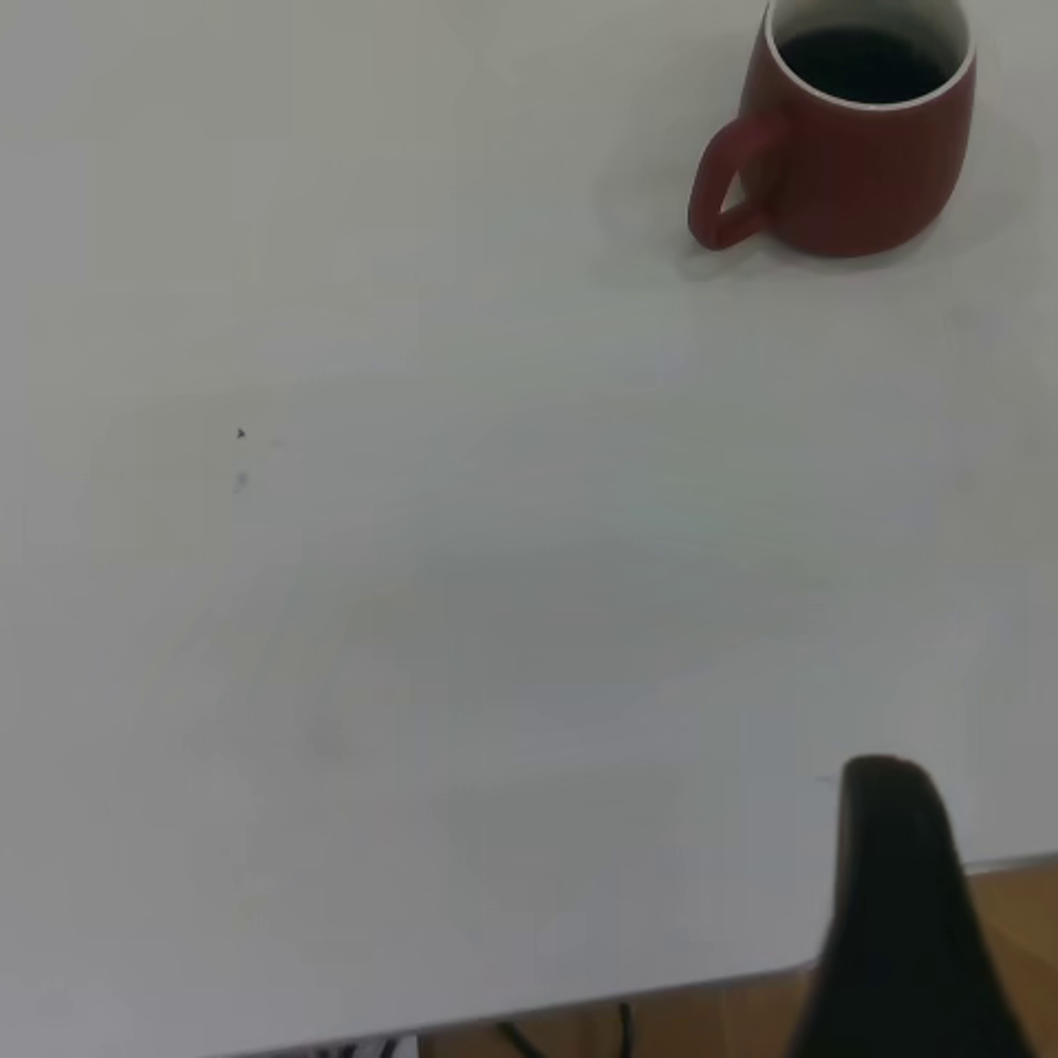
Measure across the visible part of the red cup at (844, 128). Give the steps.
True size: about 9.9 cm
Endpoints: (721, 128), (968, 128)
Size in pixels = 968 - 721 = 247 px
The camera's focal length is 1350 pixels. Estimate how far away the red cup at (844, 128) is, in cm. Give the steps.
Distance from the camera = focal length * true size / size in pixels = 1350 * 9.9 / 247 = 54.1 cm
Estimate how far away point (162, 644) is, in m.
0.506
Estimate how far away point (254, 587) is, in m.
0.515
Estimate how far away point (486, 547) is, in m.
0.522
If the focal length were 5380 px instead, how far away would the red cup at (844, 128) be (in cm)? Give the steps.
Distance from the camera = focal length * true size / size in pixels = 5380 * 9.9 / 247 = 215.6 cm
